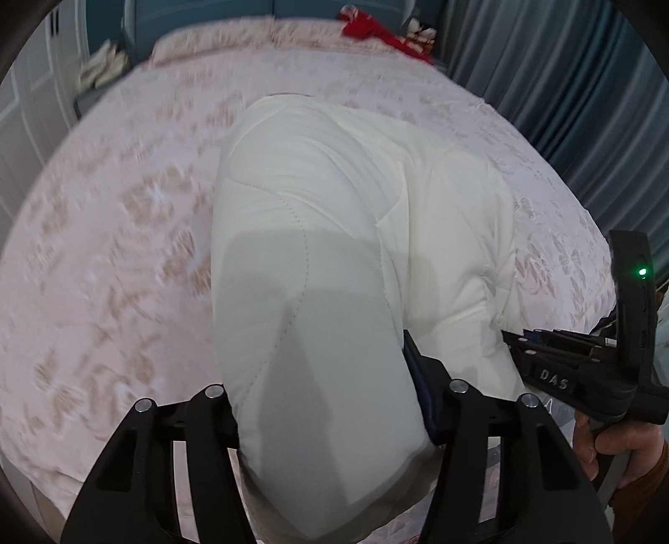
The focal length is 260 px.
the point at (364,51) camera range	1.045 m
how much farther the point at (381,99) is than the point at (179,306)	0.368 m
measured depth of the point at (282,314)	0.078 m
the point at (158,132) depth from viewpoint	0.415 m
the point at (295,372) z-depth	0.069 m
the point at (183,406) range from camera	0.069 m
